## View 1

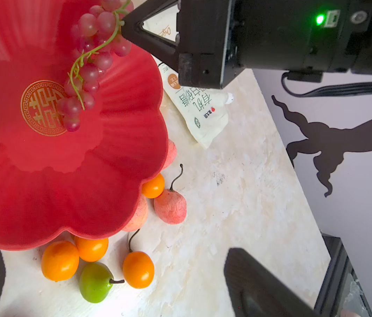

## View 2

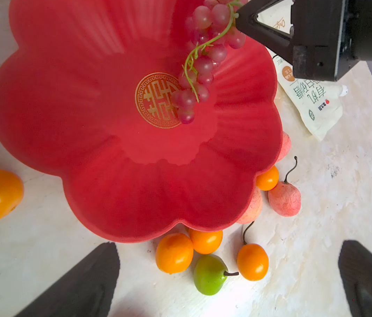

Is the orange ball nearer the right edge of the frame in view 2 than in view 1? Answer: Yes.
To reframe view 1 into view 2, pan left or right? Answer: Left.
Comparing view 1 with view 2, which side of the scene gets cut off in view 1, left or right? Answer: Left.
